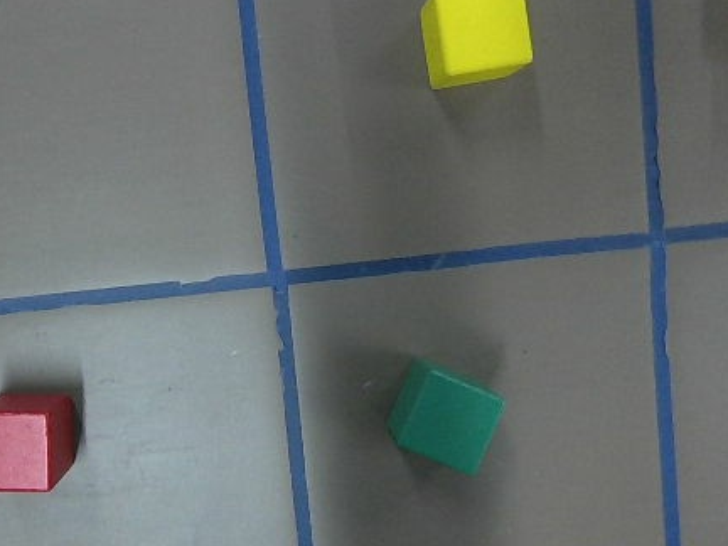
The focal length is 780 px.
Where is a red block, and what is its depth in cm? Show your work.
Pixel: (22, 435)
Opposite edges: (24, 395), (24, 491)
Span in the image = 491 - 395 = 96 px
Real span: about 6.0 cm
Depth = focal length * real span / span in the image = 780 * 6.0 / 96 = 48.8 cm
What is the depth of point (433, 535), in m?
0.51
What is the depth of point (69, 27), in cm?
49.3
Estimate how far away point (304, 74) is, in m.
0.49
